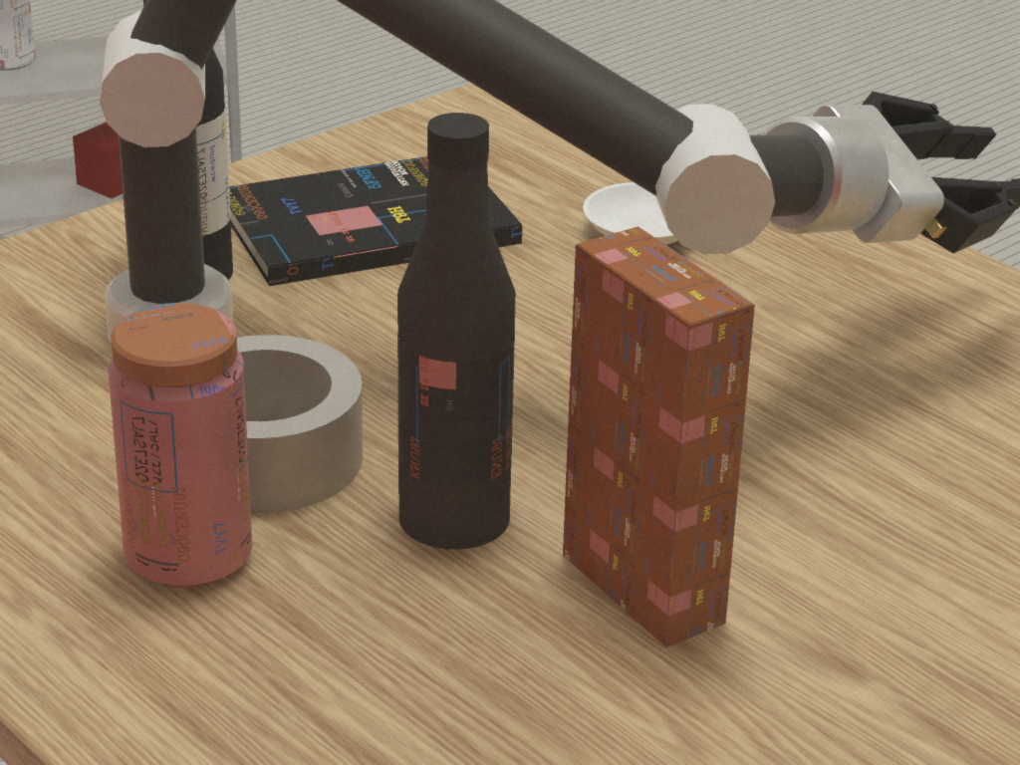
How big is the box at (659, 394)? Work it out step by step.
True size ≈ 19.7 cm
Edge pixels: (650, 633), (666, 245)
Apparent size = sqrt((666 - 650)^2 + (633 - 245)^2) = 388 px
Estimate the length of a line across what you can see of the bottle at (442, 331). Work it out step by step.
True size ≈ 5.9 cm
Edge pixels: (397, 331), (514, 331)
Apparent size = 514 - 397 = 117 px
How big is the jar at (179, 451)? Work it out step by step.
True size ≈ 14.5 cm
Edge pixels: (172, 303), (186, 587)
Apparent size = sqrt((186 - 172)^2 + (587 - 303)^2) = 284 px
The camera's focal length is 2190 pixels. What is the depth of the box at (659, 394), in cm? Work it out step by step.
Distance from the camera = focal length * true size / apparent size = 2190 * 19.7 / 388 = 111.2 cm
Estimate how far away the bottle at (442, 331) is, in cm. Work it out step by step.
Distance from the camera = focal length * true size / apparent size = 2190 * 5.9 / 117 = 110.4 cm
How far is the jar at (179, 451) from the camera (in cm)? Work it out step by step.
Distance from the camera = focal length * true size / apparent size = 2190 * 14.5 / 284 = 111.8 cm
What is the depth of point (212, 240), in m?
1.377
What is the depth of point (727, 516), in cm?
107.0
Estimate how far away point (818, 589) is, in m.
1.135
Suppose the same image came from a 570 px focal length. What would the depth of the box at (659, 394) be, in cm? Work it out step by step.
Distance from the camera = focal length * true size / apparent size = 570 * 19.7 / 388 = 28.9 cm
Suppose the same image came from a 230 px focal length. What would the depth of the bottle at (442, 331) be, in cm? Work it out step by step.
Distance from the camera = focal length * true size / apparent size = 230 * 5.9 / 117 = 11.6 cm
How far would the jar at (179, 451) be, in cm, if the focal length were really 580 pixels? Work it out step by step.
Distance from the camera = focal length * true size / apparent size = 580 * 14.5 / 284 = 29.6 cm
